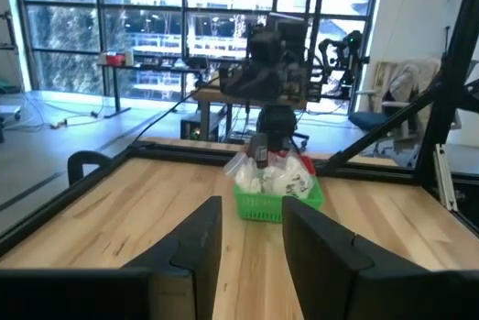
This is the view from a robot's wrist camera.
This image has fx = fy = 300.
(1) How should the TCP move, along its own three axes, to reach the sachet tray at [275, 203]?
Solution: Right 6.6 centimetres, down 18.7 centimetres, forward 34.8 centimetres
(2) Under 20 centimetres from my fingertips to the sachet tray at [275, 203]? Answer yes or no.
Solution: No
